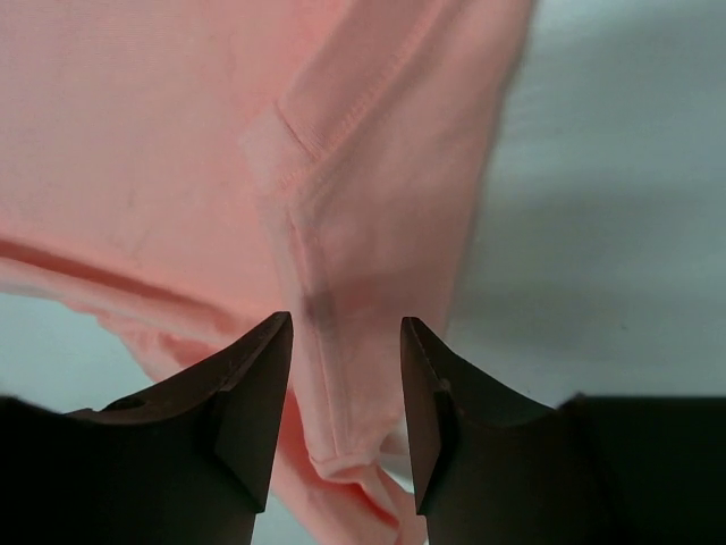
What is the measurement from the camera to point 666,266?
13.4cm

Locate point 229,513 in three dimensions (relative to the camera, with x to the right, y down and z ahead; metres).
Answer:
(-0.027, 0.047, 0.088)

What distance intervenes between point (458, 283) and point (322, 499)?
14.1 cm

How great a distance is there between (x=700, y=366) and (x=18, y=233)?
0.34 m

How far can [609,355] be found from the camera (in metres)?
0.16

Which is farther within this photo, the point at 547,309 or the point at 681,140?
the point at 547,309

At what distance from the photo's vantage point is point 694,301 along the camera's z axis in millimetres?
137

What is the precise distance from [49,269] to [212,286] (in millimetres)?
122

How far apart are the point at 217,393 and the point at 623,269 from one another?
0.13 meters

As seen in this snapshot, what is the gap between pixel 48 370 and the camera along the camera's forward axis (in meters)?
0.38

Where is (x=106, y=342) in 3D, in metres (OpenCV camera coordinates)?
(-0.176, 0.043, 0.301)

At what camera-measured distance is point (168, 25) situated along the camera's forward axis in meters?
0.15

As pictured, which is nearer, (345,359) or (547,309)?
(547,309)

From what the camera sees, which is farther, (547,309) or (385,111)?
(547,309)

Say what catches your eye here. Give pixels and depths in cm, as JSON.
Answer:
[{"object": "pink hem", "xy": [352, 295], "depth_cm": 17.3}]

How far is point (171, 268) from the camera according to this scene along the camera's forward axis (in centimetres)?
22.5

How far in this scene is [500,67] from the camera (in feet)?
0.39

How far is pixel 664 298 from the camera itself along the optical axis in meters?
0.14
